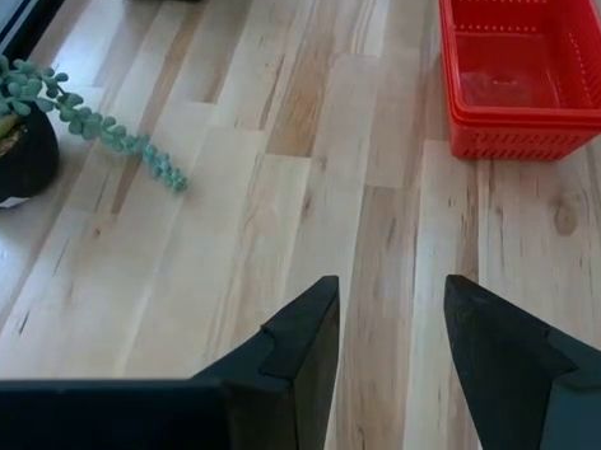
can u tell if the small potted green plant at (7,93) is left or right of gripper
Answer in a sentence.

Relative to my fingers, the small potted green plant at (7,93) is on my left.

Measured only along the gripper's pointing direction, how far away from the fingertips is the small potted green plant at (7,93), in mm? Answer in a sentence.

The axial distance from the jaws to the small potted green plant at (7,93) is 186 mm.

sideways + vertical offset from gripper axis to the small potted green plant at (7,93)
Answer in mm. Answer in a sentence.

The sideways and vertical offset from the gripper's axis to the small potted green plant at (7,93) is 245 mm to the left and 45 mm up.

